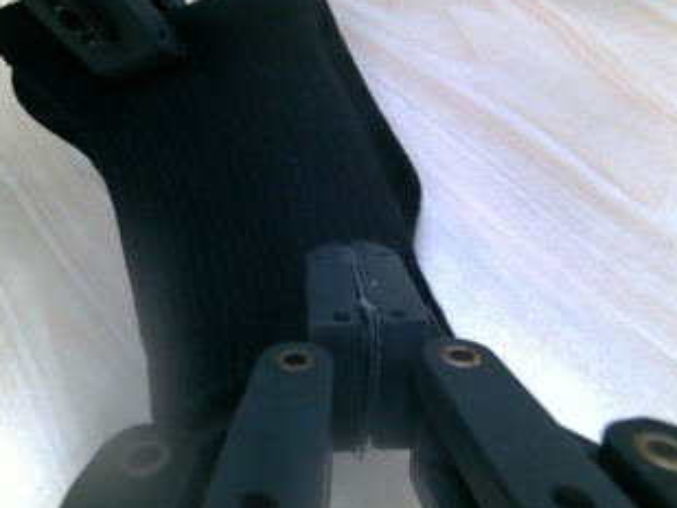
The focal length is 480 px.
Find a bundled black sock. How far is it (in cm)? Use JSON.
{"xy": [239, 147], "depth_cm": 11.7}
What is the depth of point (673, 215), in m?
0.13
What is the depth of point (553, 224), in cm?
14.0
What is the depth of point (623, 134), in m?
0.14
